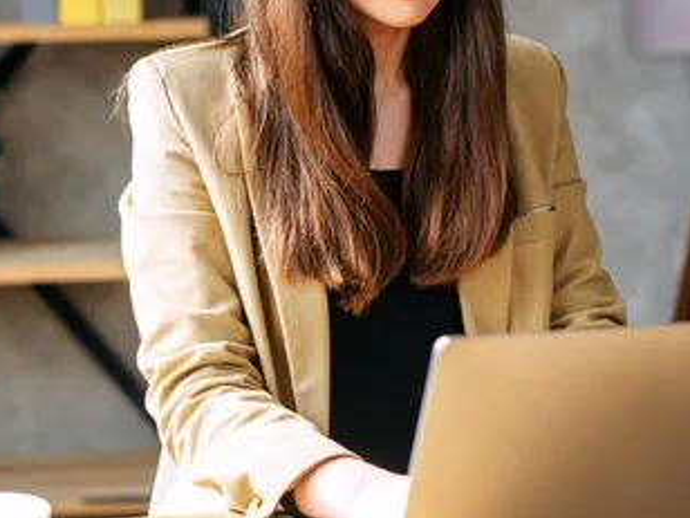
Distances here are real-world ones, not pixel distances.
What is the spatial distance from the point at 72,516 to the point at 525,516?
7.21ft

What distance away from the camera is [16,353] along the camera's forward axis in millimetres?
3654

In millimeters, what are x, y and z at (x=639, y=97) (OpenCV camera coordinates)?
(622, -342, 3831)

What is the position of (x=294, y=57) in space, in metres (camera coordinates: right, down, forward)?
(-0.05, -0.20, 1.77)

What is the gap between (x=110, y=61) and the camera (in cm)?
361

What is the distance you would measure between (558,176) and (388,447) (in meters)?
0.35

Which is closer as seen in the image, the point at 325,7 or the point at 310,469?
the point at 310,469

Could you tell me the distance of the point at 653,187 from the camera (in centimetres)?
385

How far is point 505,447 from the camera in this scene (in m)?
1.16

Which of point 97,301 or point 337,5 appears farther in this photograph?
point 97,301

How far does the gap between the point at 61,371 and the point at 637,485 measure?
2.57 metres

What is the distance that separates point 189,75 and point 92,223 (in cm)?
187

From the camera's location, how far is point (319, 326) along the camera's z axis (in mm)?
1760

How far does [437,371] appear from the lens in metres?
1.11

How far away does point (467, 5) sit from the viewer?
1.86 meters

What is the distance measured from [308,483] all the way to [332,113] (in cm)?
44

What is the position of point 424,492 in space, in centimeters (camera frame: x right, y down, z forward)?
(5, 15, 115)

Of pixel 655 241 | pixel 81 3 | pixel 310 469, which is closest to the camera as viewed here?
pixel 310 469

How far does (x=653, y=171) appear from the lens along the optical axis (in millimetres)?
3849

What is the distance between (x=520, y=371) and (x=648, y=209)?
2.77 m

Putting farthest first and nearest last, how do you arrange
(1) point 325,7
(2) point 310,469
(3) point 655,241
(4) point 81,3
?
(3) point 655,241
(4) point 81,3
(1) point 325,7
(2) point 310,469

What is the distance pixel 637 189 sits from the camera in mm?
3843

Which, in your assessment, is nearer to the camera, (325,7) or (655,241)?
(325,7)
